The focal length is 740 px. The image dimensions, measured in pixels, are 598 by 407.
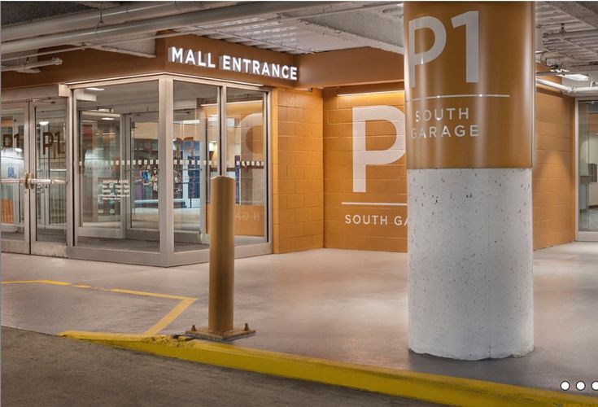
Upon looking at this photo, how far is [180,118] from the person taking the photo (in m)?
11.9

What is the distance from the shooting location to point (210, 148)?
41.0 feet

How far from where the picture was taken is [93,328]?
6984 mm

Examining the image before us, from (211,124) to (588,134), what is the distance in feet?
27.0

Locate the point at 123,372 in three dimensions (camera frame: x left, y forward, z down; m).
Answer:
(1.34, 5.66, 1.29)

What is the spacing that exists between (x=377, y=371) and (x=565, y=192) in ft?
37.5

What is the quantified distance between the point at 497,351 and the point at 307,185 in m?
8.54

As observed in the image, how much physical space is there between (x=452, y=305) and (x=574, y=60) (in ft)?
31.5

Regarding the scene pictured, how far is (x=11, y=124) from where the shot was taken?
14062 mm

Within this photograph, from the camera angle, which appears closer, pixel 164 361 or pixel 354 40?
pixel 164 361

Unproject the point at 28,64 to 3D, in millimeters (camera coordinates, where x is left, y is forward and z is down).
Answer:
(4444, 12211, -2282)

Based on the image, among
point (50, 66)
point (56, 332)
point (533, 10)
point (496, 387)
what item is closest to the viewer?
point (496, 387)

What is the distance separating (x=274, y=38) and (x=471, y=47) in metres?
6.84

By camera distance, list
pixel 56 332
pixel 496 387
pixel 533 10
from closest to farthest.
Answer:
1. pixel 496 387
2. pixel 533 10
3. pixel 56 332

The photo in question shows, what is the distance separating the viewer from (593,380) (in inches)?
194

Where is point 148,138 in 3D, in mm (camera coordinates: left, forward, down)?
(2601, 12828, -1118)

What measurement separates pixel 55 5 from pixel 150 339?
5.12 m

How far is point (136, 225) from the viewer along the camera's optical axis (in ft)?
45.1

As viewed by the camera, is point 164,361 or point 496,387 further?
point 164,361

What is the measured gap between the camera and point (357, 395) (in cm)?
503

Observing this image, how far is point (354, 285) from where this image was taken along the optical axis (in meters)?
9.54

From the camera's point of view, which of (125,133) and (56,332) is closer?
(56,332)

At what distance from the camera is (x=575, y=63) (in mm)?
13805
